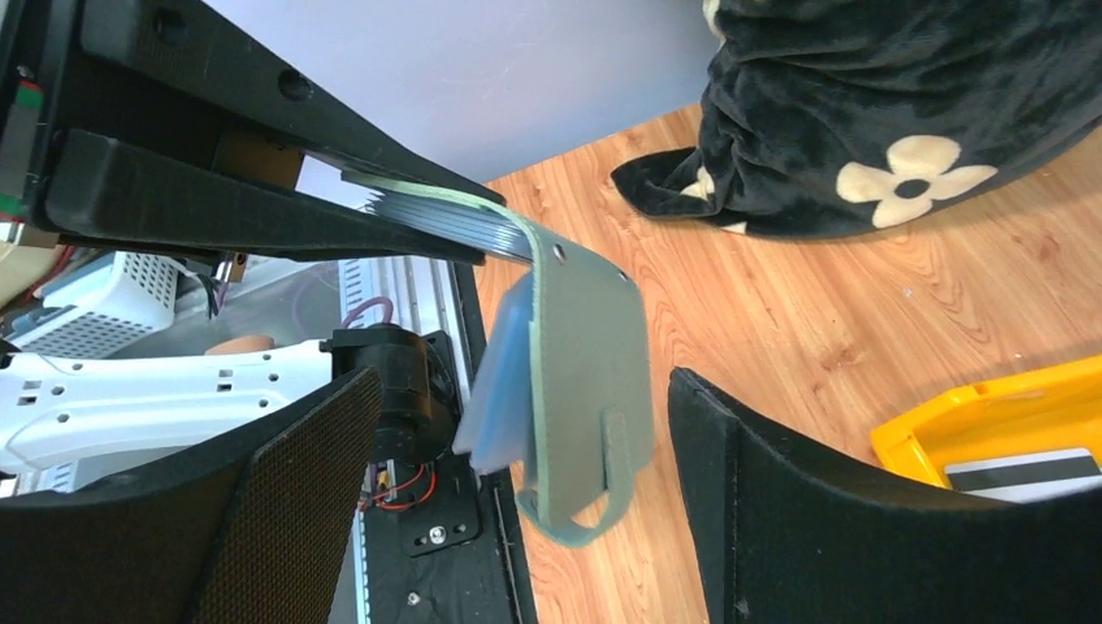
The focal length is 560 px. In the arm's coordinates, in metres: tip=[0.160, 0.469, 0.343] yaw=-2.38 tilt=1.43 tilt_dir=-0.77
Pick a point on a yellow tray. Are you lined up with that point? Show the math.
Yellow tray: at (1031, 412)
Where the gripper would land if lowered straight down: (534, 398)
Offset right in the image ≈ 0.261 m
Offset up in the image ≈ 0.074 m (measured parallel to the ground, though from here the point appears below the landing spot)
Image right, in the arm's axes = (cos(yaw), sin(yaw)) = (cos(-2.38), sin(-2.38)) = (-0.724, -0.690)
Image up, in the arm's axes = (-sin(yaw), cos(yaw)) = (0.690, -0.724)
Move = offset right * image right + offset up * image up = 0.261 * (-0.724, -0.690) + 0.074 * (0.690, -0.724) = (-0.138, -0.234) m
Target = tip + move = (0.160, 0.469) + (-0.138, -0.234) = (0.022, 0.235) m
Length of the move = sqrt((-0.138)^2 + (-0.234)^2) = 0.272 m
Lined up (within 0.02 m)? 0.272 >= 0.02, so no
